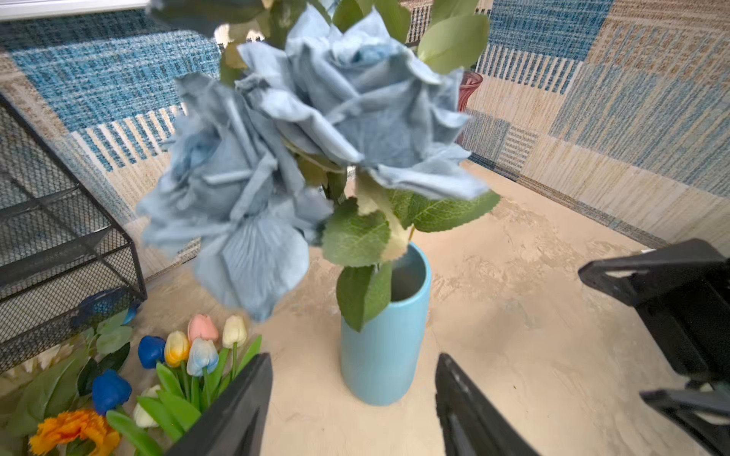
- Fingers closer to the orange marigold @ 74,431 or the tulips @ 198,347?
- The tulips
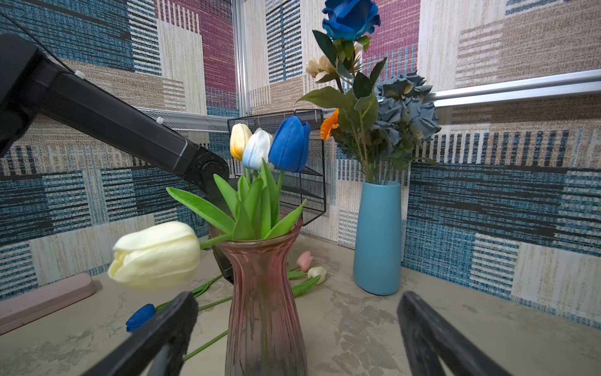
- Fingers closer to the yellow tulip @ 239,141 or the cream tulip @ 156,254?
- The cream tulip
